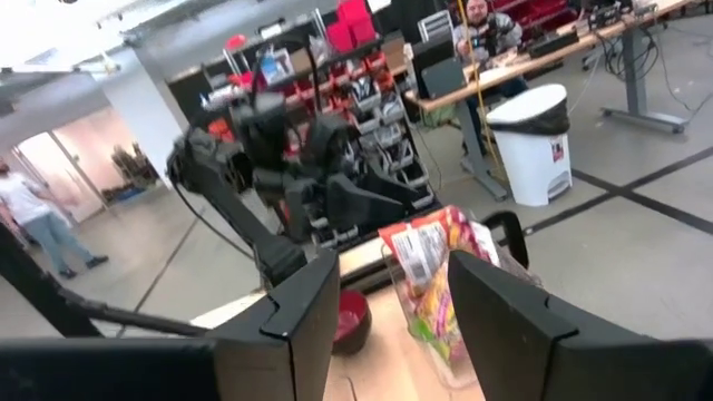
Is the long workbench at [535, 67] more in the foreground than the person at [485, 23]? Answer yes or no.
Yes.

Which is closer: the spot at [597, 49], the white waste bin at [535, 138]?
white waste bin at [535, 138]

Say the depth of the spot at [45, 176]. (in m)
4.780

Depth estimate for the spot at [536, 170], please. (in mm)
2009

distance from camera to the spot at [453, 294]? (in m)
0.101

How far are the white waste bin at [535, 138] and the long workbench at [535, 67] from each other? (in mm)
416

